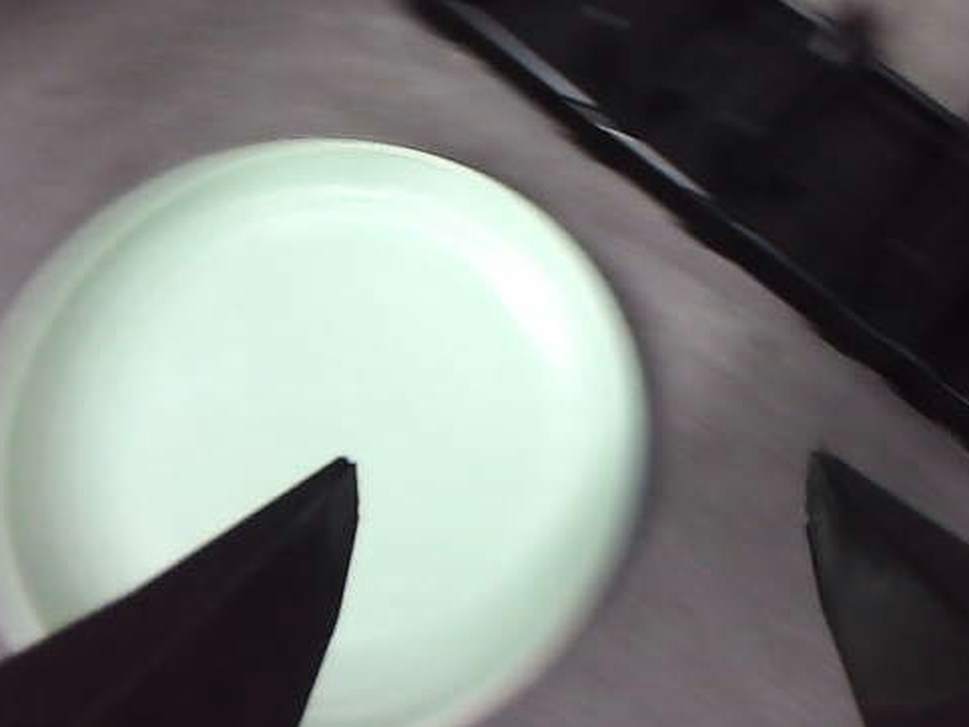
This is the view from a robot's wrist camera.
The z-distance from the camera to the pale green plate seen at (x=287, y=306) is 33cm.
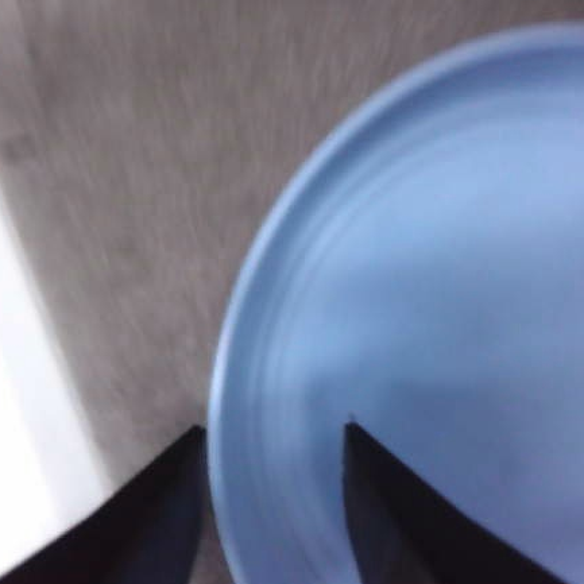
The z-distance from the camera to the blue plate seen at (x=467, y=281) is 17cm.
